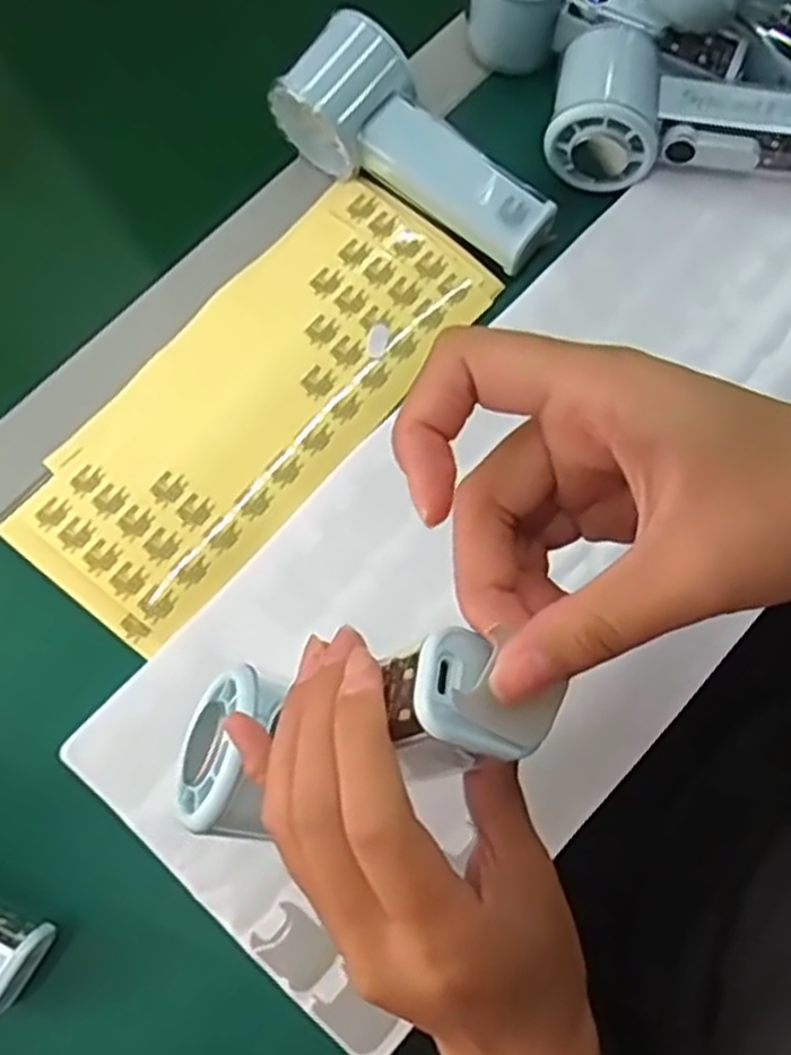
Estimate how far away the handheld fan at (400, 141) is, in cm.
43.4
